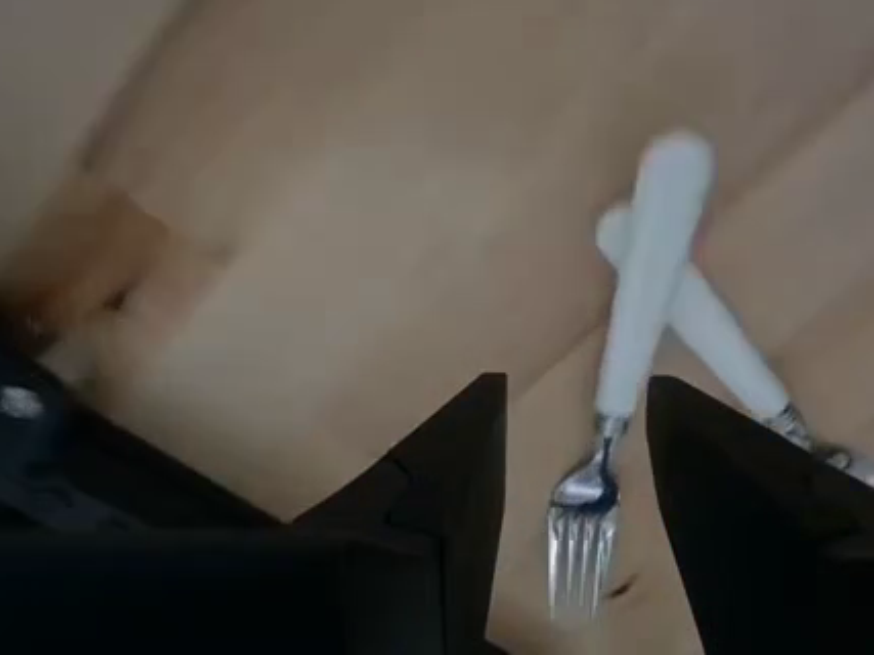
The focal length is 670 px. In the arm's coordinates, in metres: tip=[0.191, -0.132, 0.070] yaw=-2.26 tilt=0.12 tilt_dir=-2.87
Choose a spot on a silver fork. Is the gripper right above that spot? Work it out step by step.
Silver fork: at (674, 177)
Spot straight below the gripper: (533, 238)
Gap right in the image ≈ 0.039 m
Gap up in the image ≈ 0.018 m
Image right, in the arm's axes = (cos(yaw), sin(yaw)) = (cos(-2.26), sin(-2.26)) = (-0.636, -0.772)
Image up, in the arm's axes = (-sin(yaw), cos(yaw)) = (0.772, -0.636)
Move = gap right × image right + gap up × image up = 0.039 × (-0.636, -0.772) + 0.018 × (0.772, -0.636) = (-0.011, -0.042) m
New position = tip + move = (0.191, -0.132) + (-0.011, -0.042) = (0.180, -0.174) m
Length of the move = √((-0.011)² + (-0.042)²) = 0.043 m
Lined up (within 0.02 m)? 0.043 ≥ 0.02, so no
